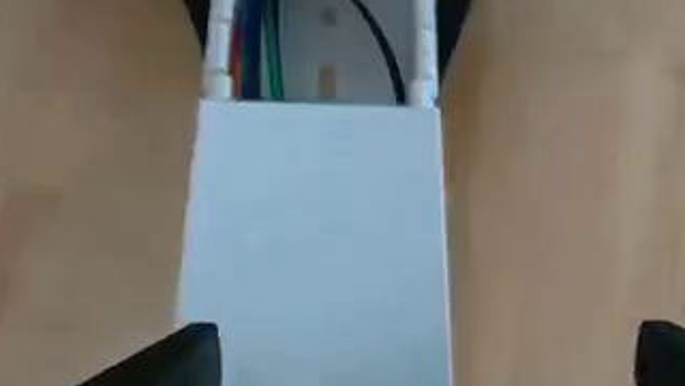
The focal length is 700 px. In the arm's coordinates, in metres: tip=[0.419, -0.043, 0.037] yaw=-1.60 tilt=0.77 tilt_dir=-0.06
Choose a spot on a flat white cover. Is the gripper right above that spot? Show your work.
Flat white cover: pixel (324, 350)
Spot straight below the gripper: (445, 379)
Error right in the picture ~ -0.021 m
Error up in the picture ~ 0.005 m
Picture right, in the arm's axes = (cos(yaw), sin(yaw)) = (cos(-1.60), sin(-1.60)) = (-0.029, -1.000)
Picture up, in the arm's axes = (-sin(yaw), cos(yaw)) = (1.000, -0.029)
Move = error right * picture right + error up * picture up = -0.021 * (-0.029, -1.000) + 0.005 * (1.000, -0.029) = (0.006, 0.021) m
Goal = tip + move = (0.419, -0.043) + (0.006, 0.021) = (0.425, -0.022) m
Distance to move = sqrt(0.006**2 + 0.021**2) = 0.022 m
Lined up (within 0.02 m)? 0.022 >= 0.02, so no
